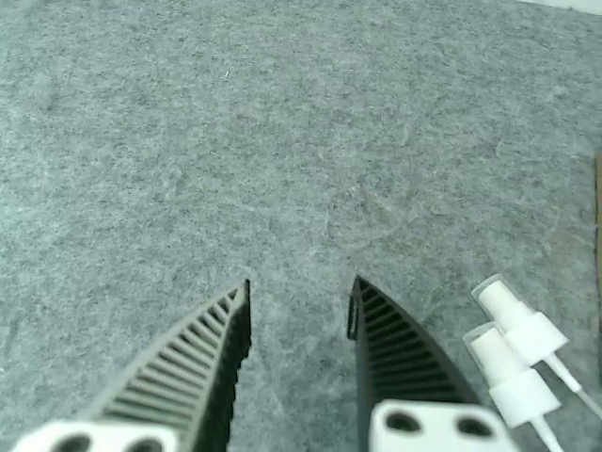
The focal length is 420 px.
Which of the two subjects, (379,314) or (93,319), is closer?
(379,314)

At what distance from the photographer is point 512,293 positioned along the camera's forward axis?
179 millimetres

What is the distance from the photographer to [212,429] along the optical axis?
0.086 metres

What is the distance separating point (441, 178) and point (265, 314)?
0.366 feet

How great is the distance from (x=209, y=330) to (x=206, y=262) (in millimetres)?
88

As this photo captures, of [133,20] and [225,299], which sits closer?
[225,299]

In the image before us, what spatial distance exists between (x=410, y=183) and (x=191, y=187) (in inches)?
4.31

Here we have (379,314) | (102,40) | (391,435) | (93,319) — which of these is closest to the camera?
(391,435)

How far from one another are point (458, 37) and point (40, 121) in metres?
0.243

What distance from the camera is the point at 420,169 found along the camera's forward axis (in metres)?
0.217

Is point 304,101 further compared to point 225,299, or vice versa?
point 304,101

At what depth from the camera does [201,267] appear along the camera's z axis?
19.1cm

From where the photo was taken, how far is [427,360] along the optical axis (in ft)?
0.321

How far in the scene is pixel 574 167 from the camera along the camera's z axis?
8.66 inches

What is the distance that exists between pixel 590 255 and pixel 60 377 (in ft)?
0.780

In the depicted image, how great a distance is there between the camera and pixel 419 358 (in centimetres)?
9.9

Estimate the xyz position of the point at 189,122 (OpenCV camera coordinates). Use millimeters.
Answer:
(-59, -57, 226)

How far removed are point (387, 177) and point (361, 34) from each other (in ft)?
0.333

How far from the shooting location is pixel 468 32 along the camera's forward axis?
10.25 inches

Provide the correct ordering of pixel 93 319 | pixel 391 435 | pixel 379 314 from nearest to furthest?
pixel 391 435, pixel 379 314, pixel 93 319

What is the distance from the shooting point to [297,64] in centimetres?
24.6

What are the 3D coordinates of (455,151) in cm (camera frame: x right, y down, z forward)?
(8.1, -4.1, 22.3)

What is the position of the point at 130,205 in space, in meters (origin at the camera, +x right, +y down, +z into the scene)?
(-0.082, -0.011, 0.204)
